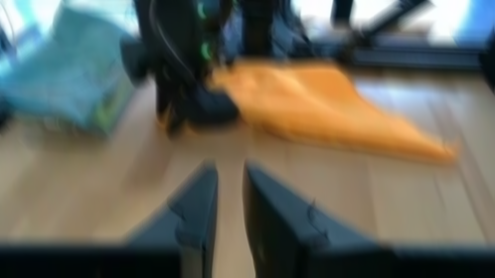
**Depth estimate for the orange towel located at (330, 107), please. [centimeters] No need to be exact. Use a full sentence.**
The estimated depth of the orange towel located at (330, 107) from the camera is 43cm.

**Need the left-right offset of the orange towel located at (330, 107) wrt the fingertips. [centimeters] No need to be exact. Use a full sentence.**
Laterally, the orange towel located at (330, 107) lies away from the gripper tips by 16cm to the right.

